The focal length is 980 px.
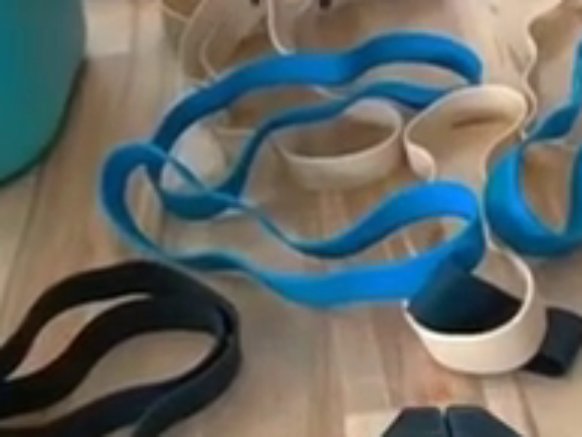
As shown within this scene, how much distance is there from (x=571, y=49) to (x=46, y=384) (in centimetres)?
26.4

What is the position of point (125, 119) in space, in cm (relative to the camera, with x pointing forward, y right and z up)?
(45.5, -7.4, 4.4)

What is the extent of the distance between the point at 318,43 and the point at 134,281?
0.613 feet

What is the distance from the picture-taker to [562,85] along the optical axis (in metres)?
0.409

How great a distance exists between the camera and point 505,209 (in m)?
0.323

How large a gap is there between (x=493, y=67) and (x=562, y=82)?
0.040 metres

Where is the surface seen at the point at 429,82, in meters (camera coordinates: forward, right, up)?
(0.437, 0.062, 0.060)

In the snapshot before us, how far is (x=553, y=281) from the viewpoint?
0.326m

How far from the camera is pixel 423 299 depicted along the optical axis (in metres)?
0.302

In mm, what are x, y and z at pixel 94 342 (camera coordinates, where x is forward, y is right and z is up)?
(331, -65, -42)

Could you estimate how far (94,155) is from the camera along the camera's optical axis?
1.432 feet

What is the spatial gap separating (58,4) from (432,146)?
0.182m

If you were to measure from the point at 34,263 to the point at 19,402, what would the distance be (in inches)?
3.21

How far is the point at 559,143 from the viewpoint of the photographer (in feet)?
1.205

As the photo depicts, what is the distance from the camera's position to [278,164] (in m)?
0.410

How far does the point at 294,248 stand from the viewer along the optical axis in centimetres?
35.2

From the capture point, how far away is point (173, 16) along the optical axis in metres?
0.506
